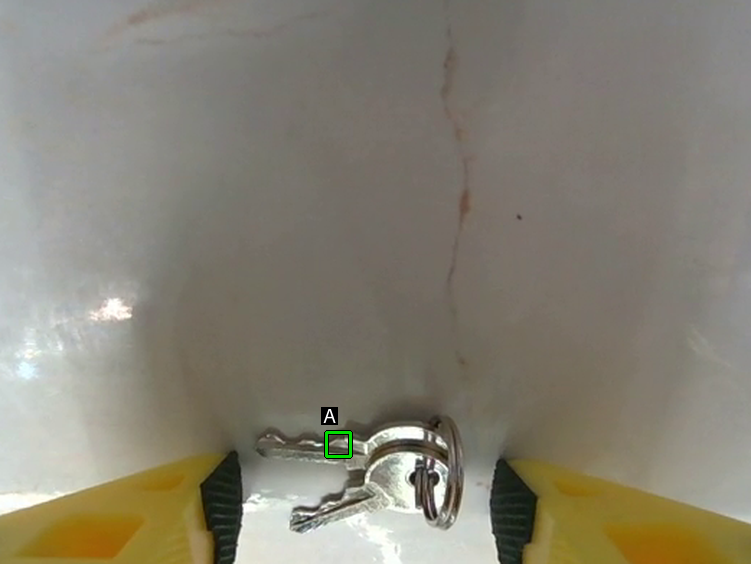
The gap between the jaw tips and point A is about 1.1 cm.
